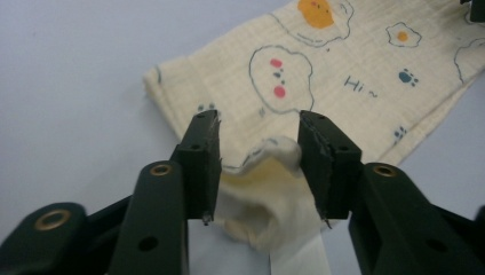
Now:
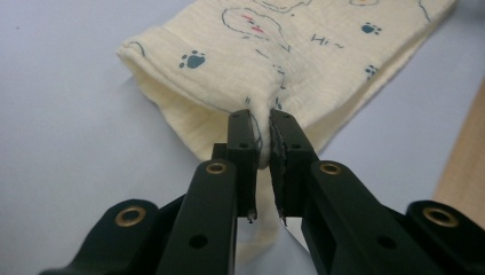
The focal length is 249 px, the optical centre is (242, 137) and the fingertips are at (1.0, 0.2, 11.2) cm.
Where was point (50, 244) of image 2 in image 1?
out of view
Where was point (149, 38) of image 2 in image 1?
[170, 67]
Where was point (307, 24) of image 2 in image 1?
[342, 63]
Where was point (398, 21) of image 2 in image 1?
[435, 74]
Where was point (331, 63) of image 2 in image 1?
[360, 117]
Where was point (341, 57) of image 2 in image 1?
[373, 111]
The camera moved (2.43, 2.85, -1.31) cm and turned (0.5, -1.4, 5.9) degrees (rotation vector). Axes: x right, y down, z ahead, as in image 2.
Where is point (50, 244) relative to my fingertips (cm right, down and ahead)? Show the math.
Match in image 1: out of view, so can't triangulate
Estimated depth ~ 12.4 cm
Right of the camera ~ -9.7 cm
Down from the camera ~ 5.4 cm
From the fingertips = (right, down, depth) - fingertips = (-9.7, 5.4, 12.4) - (1.0, 0.2, 11.2) = (-10.7, 5.2, 1.2) cm
If I closed now, would that point be between the fingertips? no
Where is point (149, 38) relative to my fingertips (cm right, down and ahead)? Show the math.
Match in image 1: (170, 67)
Lens distortion: small
With the camera's turn undone = (170, 67) rotated by (-0.5, 1.4, -5.9) degrees = (170, 77)
Parallax in y = 77 - 38 = 39 px
Pixels from centre = 77 - 137 = -60 px
Depth = (focal length * move down - pixels from centre * move ahead) / parallax = (249 * 2.85 - (-60) * (-1.31)) / 39 = (709.65 - 78.6) / 39 = 631.05 / 39 = 16.2 cm
Right of the camera = (x - centre x) * depth / focal length = (149 - 242) * 16.2 / 249 = -6.1 cm
Down from the camera = (y - centre y) * depth / focal length = (38 - 137) * 16.2 / 249 = -6.4 cm
From the fingertips = (right, down, depth) - fingertips = (-6.1, -6.4, 16.2) - (1.0, 0.2, 11.2) = (-7.1, -6.6, 5.0) cm
If I closed now, would that point be between the fingertips? no
